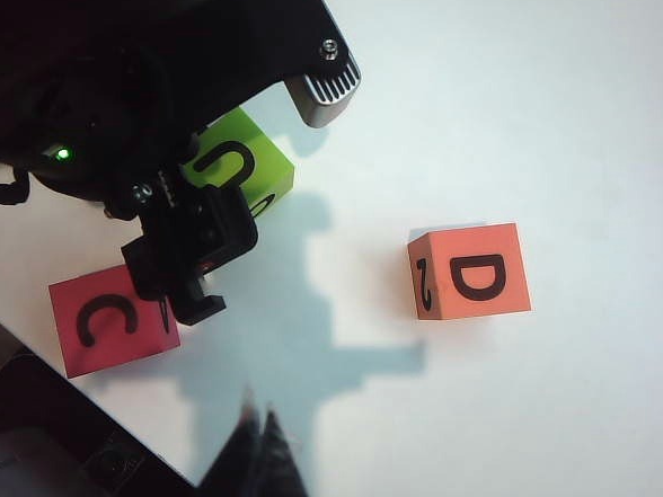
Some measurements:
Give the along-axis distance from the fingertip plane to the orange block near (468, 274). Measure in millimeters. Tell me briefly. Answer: About 172 mm.
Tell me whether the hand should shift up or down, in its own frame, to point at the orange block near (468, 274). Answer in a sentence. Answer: Go down.
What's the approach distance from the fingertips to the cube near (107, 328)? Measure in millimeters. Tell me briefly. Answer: 140 mm in the pointing direction.
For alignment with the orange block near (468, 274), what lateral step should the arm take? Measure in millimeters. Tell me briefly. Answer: Probably 95 mm to the right.
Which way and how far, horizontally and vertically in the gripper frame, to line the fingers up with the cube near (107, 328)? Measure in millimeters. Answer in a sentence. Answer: It's 101 mm to the left and 109 mm down in the gripper's frame.
